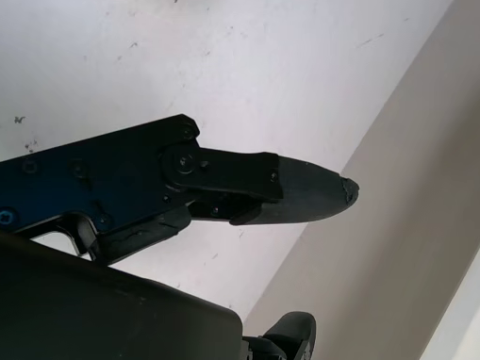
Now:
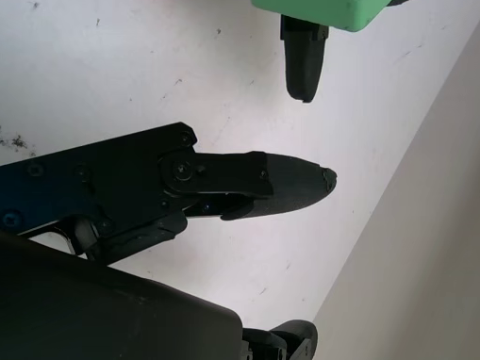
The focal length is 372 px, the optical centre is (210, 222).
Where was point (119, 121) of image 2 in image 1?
[73, 77]
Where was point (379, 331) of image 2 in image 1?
[328, 304]
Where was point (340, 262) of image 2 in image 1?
[296, 238]
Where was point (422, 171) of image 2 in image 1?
[378, 157]
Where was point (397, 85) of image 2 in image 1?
[357, 71]
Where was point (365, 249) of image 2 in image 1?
[320, 227]
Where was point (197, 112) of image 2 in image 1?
[153, 78]
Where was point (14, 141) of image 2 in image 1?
out of view
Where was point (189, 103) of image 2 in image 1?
[144, 67]
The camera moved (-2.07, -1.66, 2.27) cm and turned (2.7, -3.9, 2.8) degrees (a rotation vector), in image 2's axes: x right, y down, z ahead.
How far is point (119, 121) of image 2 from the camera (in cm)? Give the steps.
Same point in image 1: (73, 77)
Lens distortion: small
With the camera's turn undone = (73, 77) rotated by (-2.7, 3.9, -2.8) degrees = (97, 106)
Shift in x = 97 - 119 = -22 px
Pixels from centre = 97 - 210 = -113 px
Depth = (focal length × move right - pixels from centre × move ahead) / shift = (372 × (-2.07) - (-113) × 2.27) / (-22) = (-770.04 - (-256.51)) / (-22) = -513.53 / (-22) = 23.3 cm
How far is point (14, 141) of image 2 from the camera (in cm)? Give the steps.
Same point in image 1: out of view, so can't triangulate
Depth ≈ 18.5 cm
